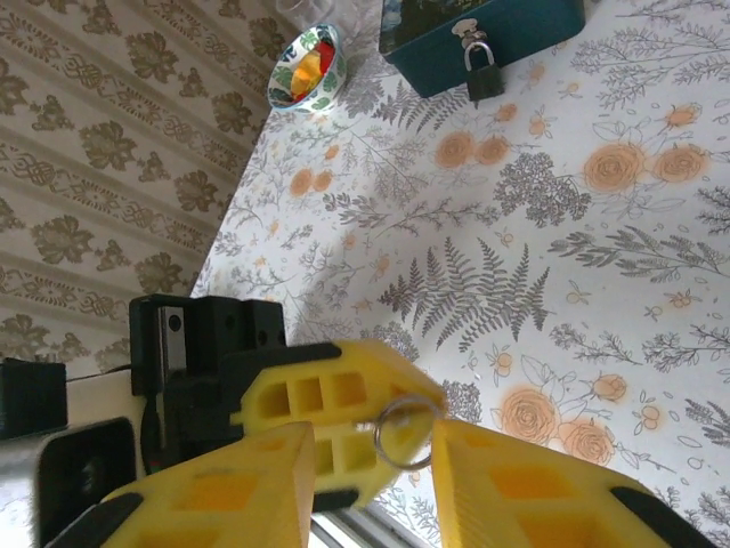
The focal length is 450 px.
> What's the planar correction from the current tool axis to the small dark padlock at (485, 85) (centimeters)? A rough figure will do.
right: 11 cm; up: 5 cm
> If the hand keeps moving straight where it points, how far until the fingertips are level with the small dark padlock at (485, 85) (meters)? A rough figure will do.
0.38 m
